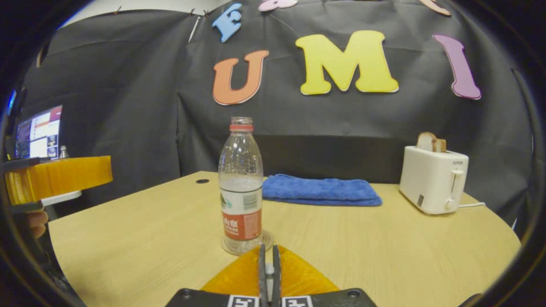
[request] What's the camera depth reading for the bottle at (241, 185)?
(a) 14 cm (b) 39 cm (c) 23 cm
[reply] (c)
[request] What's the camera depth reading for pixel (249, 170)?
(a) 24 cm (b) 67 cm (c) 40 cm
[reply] (a)
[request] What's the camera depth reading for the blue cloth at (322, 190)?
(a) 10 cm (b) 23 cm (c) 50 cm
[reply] (c)
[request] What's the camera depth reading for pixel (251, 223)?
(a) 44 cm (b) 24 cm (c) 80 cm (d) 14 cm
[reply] (b)
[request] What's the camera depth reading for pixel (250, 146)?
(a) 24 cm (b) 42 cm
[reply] (a)
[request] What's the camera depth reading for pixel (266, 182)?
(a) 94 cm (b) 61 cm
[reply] (b)
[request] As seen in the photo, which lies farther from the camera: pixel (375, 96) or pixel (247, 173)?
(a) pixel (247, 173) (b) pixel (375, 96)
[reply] (b)
